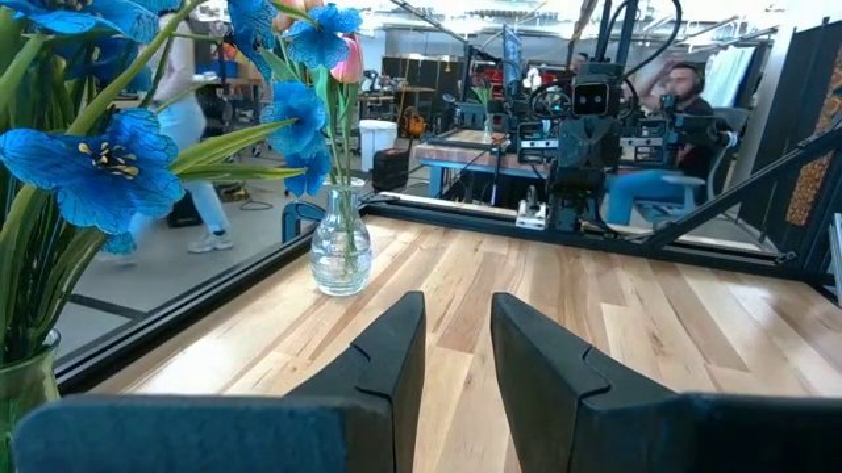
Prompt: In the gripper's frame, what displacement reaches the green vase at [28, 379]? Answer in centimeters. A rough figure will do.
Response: Shift 17 cm to the left, 5 cm down and 4 cm forward.

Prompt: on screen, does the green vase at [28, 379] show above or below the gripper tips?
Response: In the picture, the green vase at [28, 379] is below the gripper tips.

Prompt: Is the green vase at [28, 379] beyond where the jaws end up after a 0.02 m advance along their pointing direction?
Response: Yes

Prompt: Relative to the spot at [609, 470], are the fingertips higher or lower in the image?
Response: In the image, the fingertips appear higher than the spot at [609, 470].

